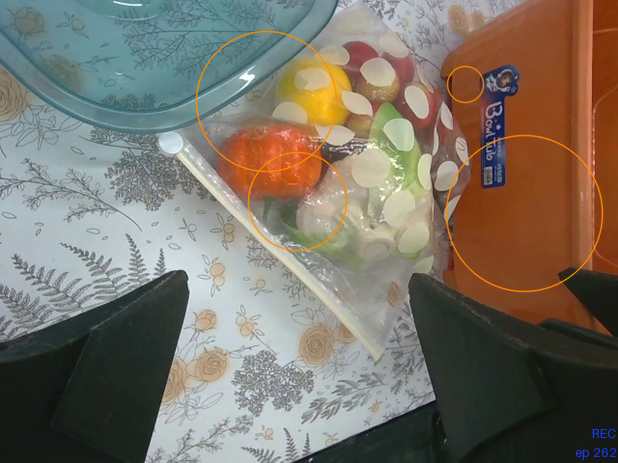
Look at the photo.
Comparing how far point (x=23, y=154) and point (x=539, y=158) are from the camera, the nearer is point (x=23, y=154).
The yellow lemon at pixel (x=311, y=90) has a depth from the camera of 11.3 inches.
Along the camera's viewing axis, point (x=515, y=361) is 3.0 inches out.
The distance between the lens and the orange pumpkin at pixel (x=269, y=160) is 10.4 inches.
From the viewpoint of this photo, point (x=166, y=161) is 11.9 inches away.
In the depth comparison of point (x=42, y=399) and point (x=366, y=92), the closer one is point (x=42, y=399).
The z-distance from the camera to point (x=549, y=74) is 13.0 inches.
